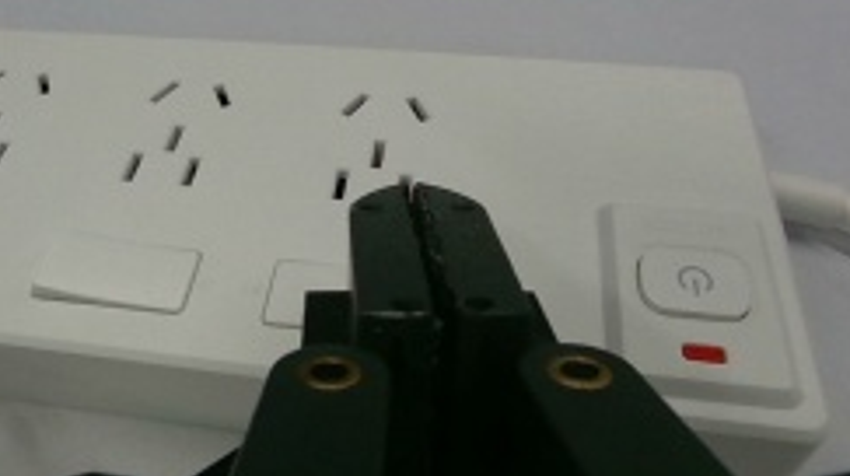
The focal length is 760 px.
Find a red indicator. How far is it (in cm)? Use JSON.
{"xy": [697, 351], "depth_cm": 12.0}
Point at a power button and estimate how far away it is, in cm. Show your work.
Location: (694, 278)
Edges: (641, 285), (750, 285)
Apparent span = 750 - 641 = 109 px
True span: about 1.8 cm
Depth = focal length * true span / apparent span = 760 * 1.8 / 109 = 12.6 cm
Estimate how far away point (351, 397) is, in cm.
6.7
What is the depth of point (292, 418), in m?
0.06
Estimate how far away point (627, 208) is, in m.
0.14
